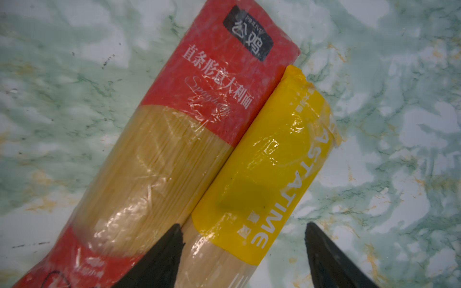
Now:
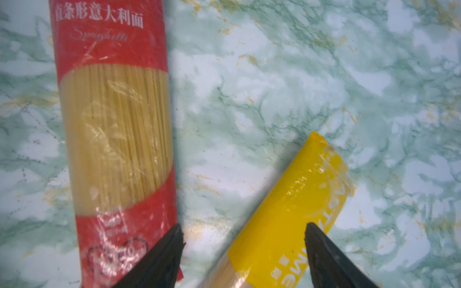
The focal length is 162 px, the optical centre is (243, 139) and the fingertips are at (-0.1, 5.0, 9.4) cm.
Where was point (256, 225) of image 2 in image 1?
[221, 179]
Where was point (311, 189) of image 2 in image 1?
[286, 133]
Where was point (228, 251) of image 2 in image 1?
[191, 211]
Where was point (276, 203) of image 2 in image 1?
[244, 152]
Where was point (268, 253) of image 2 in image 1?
[234, 210]
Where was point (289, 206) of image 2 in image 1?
[260, 156]
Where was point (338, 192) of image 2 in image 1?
[319, 139]
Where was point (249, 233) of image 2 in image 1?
[213, 190]
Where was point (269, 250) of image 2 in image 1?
[236, 207]
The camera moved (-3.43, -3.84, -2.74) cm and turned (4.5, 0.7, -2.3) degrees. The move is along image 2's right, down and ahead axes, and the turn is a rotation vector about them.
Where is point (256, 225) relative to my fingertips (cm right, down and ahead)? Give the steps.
Same point in image 1: (221, 179)
Lens distortion: small
Corrected for the turn = (221, 179) rotated by (-4.5, -0.7, 2.3) degrees = (217, 192)
Shift in x = 217 - 256 = -39 px
Pixels from centre = 217 - 243 = -26 px
Depth = (focal length · move right - pixels from centre · move ahead) / shift = (162 · (-3.43) - (-26) · (-2.74)) / (-39) = (-555.66 - 71.24) / (-39) = -626.9 / (-39) = 16.1 cm
Right of the camera ≈ 1.3 cm
Down from the camera ≈ 8.0 cm
From the fingertips = (right, down, depth) - fingertips = (1.3, 8.0, 16.1) - (-0.1, 5.0, 9.4) = (1.4, 3.0, 6.7) cm
Would the fingertips close on that exact spot? no
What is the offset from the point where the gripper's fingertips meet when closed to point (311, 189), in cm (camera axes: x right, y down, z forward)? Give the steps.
Same point in image 1: (286, 133)
Lens distortion: small, but non-square pixels can throw off triangulation
Depth by eye ≈ 16.0 cm
Right of the camera ≈ 6.7 cm
Down from the camera ≈ 4.6 cm
From the fingertips = (right, down, depth) - fingertips = (6.7, 4.6, 16.0) - (-0.1, 5.0, 9.4) = (6.8, -0.4, 6.6) cm
Would the fingertips close on that exact spot? no
